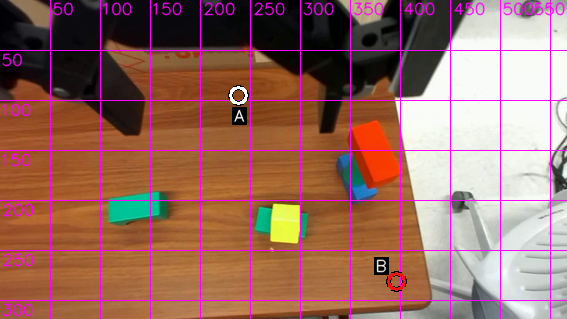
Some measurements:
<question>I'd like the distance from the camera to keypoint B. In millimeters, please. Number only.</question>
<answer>382</answer>
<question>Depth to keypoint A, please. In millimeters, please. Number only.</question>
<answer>472</answer>
